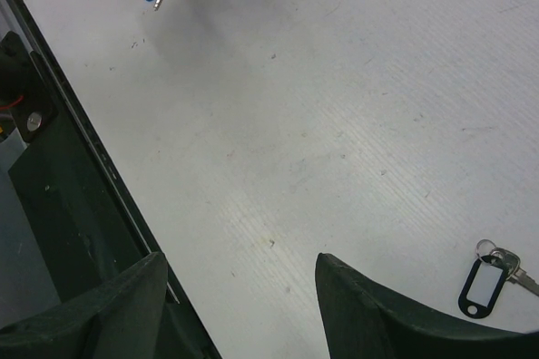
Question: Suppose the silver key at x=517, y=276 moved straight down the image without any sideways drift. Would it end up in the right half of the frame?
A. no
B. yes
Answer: B

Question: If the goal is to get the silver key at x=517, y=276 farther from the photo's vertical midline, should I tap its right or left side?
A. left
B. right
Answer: A

